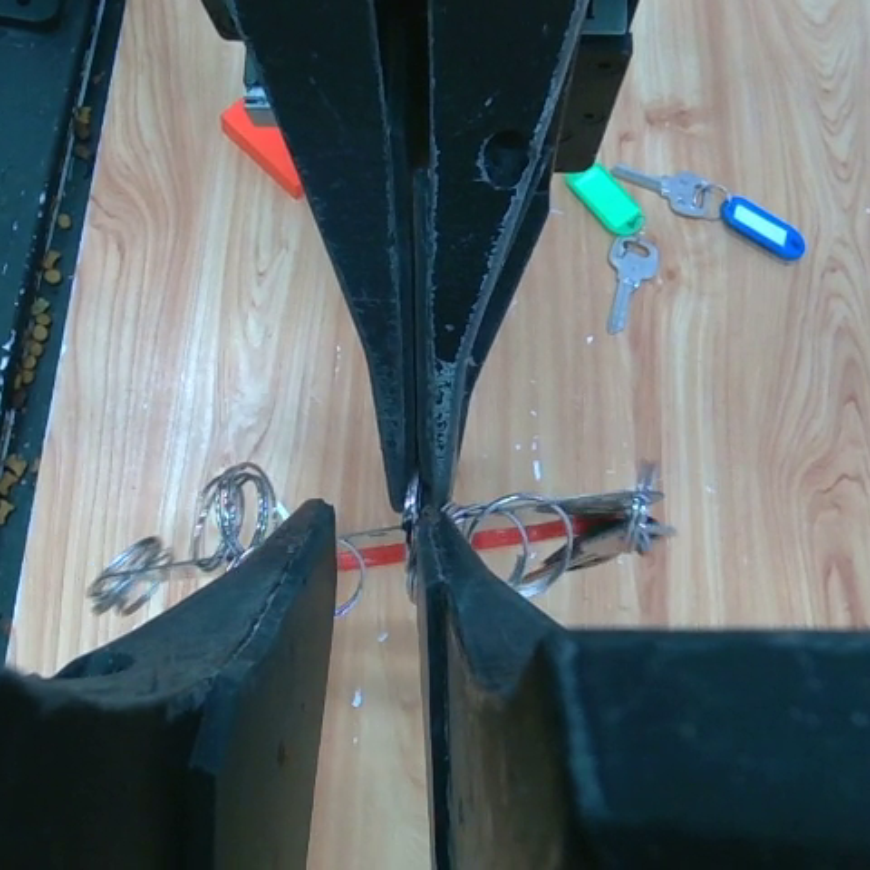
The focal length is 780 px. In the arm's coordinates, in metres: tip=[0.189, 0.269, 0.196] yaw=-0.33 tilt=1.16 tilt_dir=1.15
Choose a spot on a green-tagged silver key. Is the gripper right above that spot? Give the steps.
Green-tagged silver key: at (600, 200)
Where the gripper would land: (306, 592)
Error right in the image ≈ 0.138 m
Error up in the image ≈ 0.192 m
Image right, in the arm's axes = (cos(yaw), sin(yaw)) = (cos(-0.33), sin(-0.33)) = (0.946, -0.324)
Image up, in the arm's axes = (-sin(yaw), cos(yaw)) = (0.324, 0.946)
Move = error right × image right + error up × image up = 0.138 × (0.946, -0.324) + 0.192 × (0.324, 0.946) = (0.193, 0.137) m
Target = tip + move = (0.189, 0.269) + (0.193, 0.137) = (0.382, 0.406) m
Length of the move = √(0.193² + 0.137²) = 0.237 m
Lined up (within 0.02 m)? 0.237 ≥ 0.02, so no
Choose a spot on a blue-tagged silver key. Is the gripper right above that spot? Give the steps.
Blue-tagged silver key: at (754, 225)
Where the gripper would land: (306, 592)
Error right in the image ≈ 0.218 m
Error up in the image ≈ 0.184 m
Image right, in the arm's axes = (cos(yaw), sin(yaw)) = (cos(-0.33), sin(-0.33)) = (0.946, -0.324)
Image up, in the arm's axes = (-sin(yaw), cos(yaw)) = (0.324, 0.946)
Move = error right × image right + error up × image up = 0.218 × (0.946, -0.324) + 0.184 × (0.324, 0.946) = (0.266, 0.103) m
Target = tip + move = (0.189, 0.269) + (0.266, 0.103) = (0.455, 0.372) m
Length of the move = √(0.266² + 0.103²) = 0.285 m
Lined up (within 0.02 m)? 0.285 ≥ 0.02, so no
